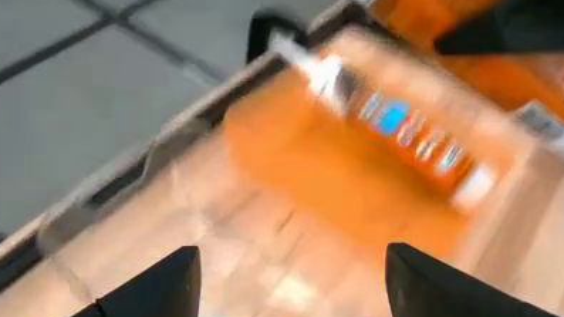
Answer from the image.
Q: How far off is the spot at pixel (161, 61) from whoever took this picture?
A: 6.8 feet
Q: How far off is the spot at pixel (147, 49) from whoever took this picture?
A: 7.0 feet
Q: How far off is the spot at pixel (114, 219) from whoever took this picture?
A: 1.5 feet
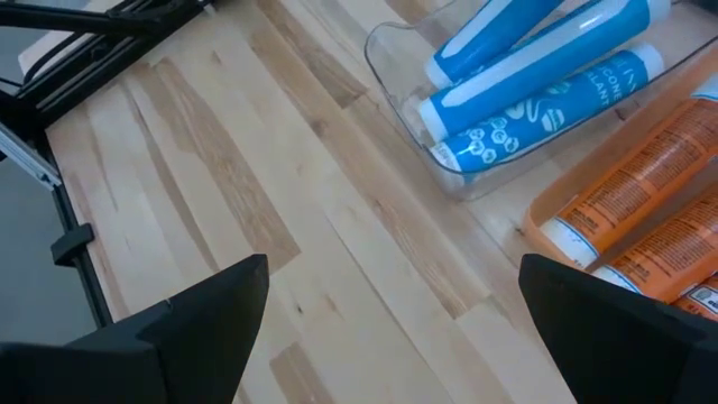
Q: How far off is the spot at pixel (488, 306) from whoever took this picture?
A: 1.1 feet
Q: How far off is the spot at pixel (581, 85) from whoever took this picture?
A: 1.1 feet
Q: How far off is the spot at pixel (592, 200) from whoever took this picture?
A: 1.0 feet
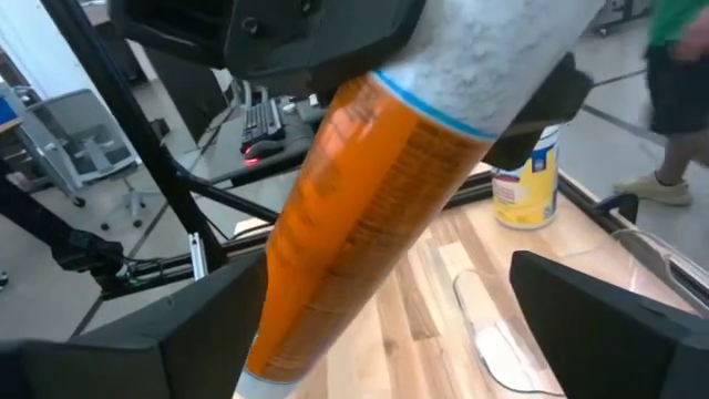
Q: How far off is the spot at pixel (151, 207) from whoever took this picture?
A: 11.1 feet
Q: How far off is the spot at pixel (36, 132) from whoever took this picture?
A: 9.9 feet
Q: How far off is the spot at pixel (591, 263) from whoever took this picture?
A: 1.8 feet
